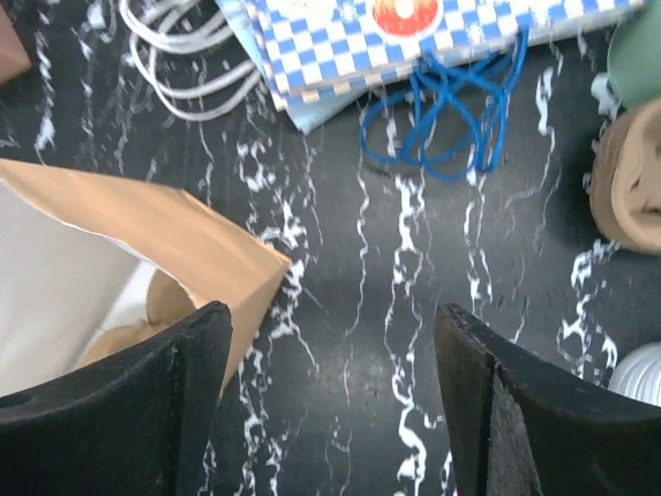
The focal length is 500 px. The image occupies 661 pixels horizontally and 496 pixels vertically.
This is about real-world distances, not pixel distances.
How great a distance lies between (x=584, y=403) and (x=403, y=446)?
38.6 cm

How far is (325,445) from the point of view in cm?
43.2

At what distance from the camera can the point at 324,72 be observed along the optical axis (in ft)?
1.127

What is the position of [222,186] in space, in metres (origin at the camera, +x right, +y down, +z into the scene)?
(-0.093, -0.053, 0.436)

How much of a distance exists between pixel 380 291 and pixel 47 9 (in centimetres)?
37.8

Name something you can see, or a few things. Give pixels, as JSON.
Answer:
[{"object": "blue cord", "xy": [443, 111]}, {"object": "bag", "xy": [154, 238]}]

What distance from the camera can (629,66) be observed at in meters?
0.380

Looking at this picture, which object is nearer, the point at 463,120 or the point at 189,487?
the point at 189,487

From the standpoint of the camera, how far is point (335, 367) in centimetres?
43.0

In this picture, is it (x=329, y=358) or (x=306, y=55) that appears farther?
(x=329, y=358)

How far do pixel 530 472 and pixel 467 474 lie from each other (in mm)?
40

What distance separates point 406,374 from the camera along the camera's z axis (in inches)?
16.75

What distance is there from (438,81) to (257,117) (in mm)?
155

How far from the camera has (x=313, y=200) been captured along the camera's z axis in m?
0.430

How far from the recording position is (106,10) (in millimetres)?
442

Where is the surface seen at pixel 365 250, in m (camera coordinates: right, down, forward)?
(0.030, 0.003, 0.427)

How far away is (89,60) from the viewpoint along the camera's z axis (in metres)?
0.444

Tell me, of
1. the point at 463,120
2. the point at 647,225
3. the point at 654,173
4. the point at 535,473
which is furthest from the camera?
the point at 463,120
